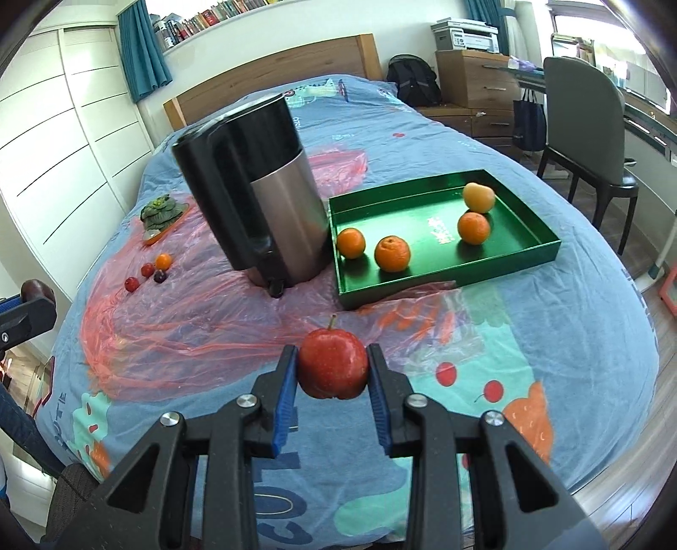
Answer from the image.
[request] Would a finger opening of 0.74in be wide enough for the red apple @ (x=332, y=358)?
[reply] No
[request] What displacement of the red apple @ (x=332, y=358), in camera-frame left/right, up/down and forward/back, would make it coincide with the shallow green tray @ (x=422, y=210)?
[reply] Right 5.7in, then up 5.8in, then forward 11.3in
